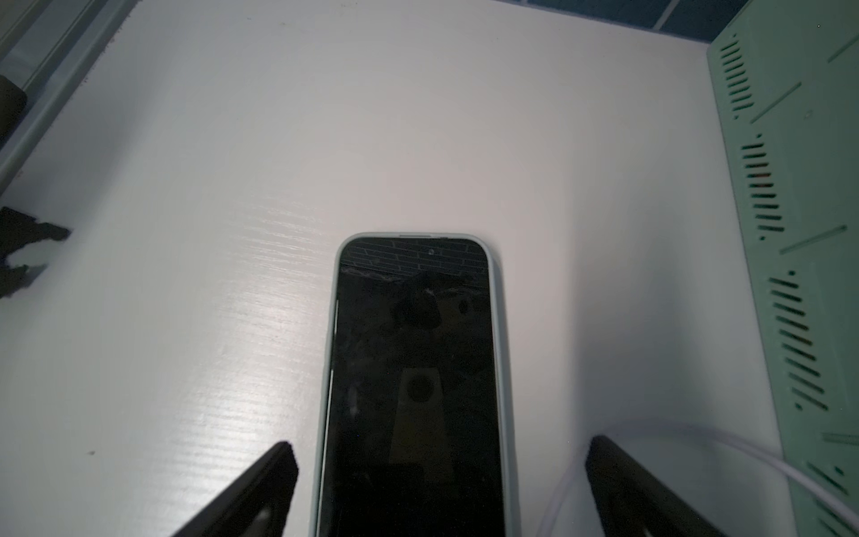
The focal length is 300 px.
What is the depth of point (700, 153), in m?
0.199
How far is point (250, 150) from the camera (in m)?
0.170
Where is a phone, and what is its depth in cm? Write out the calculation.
Location: (413, 468)
Endpoints: (323, 385), (505, 384)
Size in the image = sqrt((505 - 323)**2 + (385 - 384)**2) = 182 px
Actual size ~ 8.0 cm
Depth = focal length * actual size / size in the image = 300 * 8.0 / 182 = 13.2 cm
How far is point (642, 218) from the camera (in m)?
0.179
